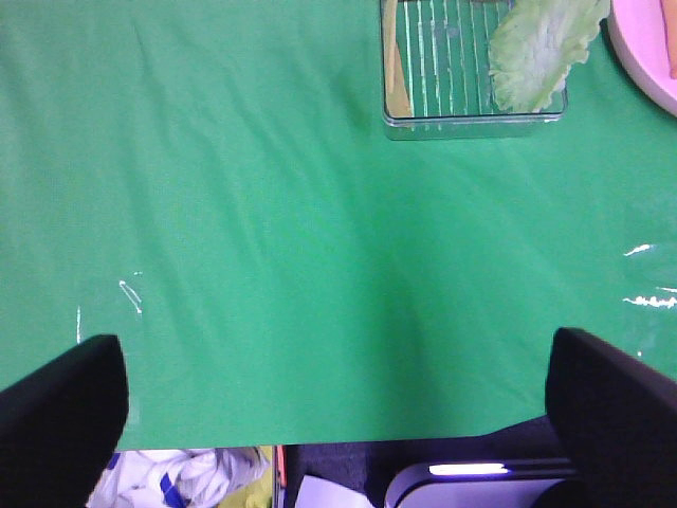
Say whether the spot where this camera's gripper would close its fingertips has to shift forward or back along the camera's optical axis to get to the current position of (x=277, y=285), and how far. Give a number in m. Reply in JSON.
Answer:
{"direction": "forward", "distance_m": 0.281}

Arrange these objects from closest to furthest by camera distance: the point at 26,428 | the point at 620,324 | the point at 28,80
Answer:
the point at 26,428
the point at 620,324
the point at 28,80

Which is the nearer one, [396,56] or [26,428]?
[26,428]

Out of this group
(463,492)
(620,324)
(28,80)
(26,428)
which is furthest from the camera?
(28,80)

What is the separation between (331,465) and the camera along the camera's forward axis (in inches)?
14.91

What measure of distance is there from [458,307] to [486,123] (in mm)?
141

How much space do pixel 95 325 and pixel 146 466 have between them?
0.358ft

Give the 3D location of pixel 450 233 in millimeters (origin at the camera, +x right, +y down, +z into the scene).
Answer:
(89, 2, 408)

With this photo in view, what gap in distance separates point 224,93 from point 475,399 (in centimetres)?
31.0

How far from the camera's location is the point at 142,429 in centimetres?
38.4

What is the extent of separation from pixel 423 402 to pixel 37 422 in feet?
1.09

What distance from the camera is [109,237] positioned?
1.345ft

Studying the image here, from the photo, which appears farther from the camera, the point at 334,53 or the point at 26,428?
the point at 334,53

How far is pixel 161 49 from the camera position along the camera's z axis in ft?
1.45

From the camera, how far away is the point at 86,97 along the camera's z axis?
43.4 cm

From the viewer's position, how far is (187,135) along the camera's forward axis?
426mm

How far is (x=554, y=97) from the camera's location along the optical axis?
390mm

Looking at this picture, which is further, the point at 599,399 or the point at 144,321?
the point at 144,321

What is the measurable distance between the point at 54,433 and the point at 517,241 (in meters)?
0.37

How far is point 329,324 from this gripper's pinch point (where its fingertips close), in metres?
0.28

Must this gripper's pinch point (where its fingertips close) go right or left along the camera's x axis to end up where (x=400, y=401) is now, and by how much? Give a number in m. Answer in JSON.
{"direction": "right", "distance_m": 0.047}

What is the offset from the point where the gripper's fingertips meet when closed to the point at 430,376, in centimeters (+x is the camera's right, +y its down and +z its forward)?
(7.0, 7.6, 26.8)

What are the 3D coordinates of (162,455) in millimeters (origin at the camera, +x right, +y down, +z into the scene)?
(-125, 161, 378)

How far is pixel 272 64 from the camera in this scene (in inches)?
17.23

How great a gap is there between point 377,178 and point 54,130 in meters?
0.27

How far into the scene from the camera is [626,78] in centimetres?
43.2

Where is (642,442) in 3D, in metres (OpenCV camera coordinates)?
(0.052, 0.036, 0.089)
